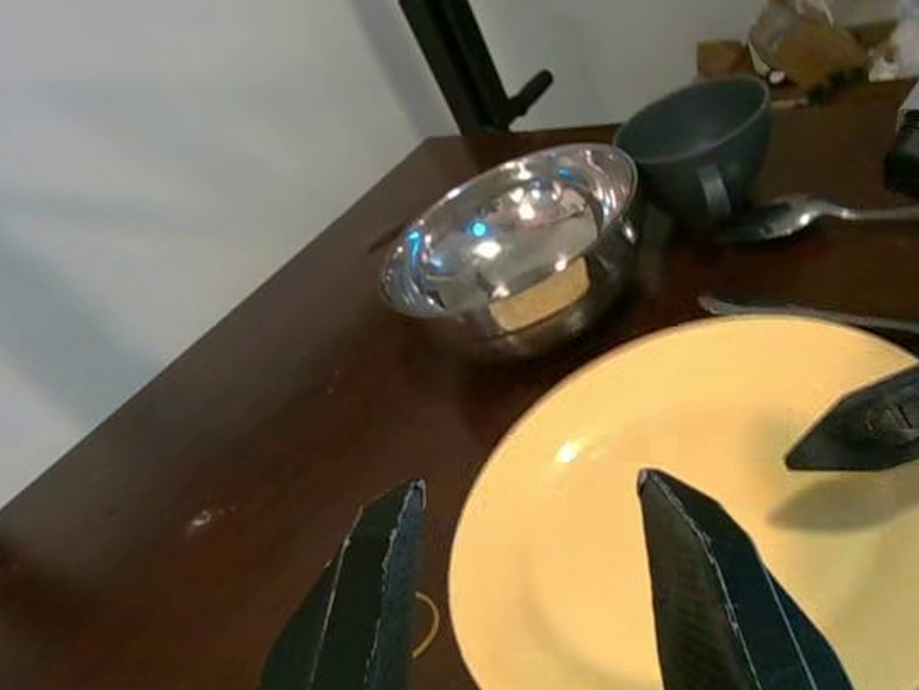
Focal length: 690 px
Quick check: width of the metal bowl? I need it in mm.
138 mm

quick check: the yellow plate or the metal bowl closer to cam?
The yellow plate

